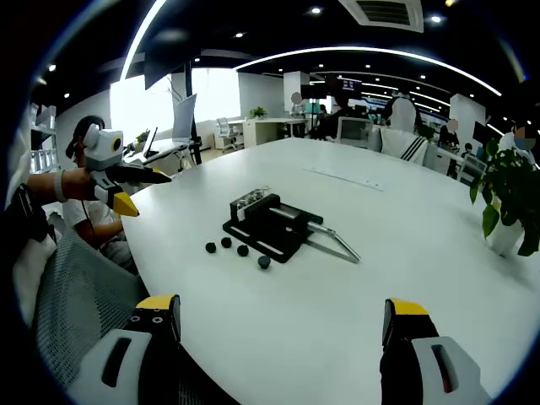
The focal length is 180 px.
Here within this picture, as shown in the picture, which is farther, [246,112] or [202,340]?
[246,112]

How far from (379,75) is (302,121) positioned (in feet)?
10.772

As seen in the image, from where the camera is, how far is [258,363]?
0.138 m

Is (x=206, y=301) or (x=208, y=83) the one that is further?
(x=208, y=83)

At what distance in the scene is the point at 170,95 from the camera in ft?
9.112

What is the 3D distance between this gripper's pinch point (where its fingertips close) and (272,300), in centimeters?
9.6

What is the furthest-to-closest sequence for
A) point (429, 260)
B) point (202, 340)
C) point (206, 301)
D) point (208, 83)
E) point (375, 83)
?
point (375, 83), point (208, 83), point (429, 260), point (206, 301), point (202, 340)

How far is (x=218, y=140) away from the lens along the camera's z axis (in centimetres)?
403.8

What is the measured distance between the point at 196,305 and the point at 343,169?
611 mm

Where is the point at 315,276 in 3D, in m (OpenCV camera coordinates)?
(0.052, 0.087, 0.238)

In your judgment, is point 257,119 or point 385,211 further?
point 257,119

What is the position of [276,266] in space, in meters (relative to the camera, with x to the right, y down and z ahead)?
(-0.004, 0.077, 0.257)

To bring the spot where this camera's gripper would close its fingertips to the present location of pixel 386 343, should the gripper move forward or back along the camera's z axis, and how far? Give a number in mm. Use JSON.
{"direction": "back", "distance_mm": 67}

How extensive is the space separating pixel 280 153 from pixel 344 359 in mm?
802

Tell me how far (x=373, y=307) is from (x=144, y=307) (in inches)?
9.42

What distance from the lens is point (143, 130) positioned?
2723 mm

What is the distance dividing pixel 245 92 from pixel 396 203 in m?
5.202

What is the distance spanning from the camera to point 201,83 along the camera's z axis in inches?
126.54

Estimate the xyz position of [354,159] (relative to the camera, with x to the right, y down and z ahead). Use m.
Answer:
(0.340, -0.245, 0.730)

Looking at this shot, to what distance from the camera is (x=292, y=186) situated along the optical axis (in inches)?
19.27

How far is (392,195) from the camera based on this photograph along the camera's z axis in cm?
44.1

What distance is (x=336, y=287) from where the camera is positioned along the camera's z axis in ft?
0.722

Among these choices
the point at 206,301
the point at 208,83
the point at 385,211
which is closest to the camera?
the point at 206,301

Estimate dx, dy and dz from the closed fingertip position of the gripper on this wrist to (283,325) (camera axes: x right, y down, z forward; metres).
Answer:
(0.001, 0.067, 0.053)

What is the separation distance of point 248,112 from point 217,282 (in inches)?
206.41

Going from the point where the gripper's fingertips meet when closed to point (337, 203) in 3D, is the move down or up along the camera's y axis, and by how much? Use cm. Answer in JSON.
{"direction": "up", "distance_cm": 8.7}

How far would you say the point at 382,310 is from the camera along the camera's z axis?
178mm
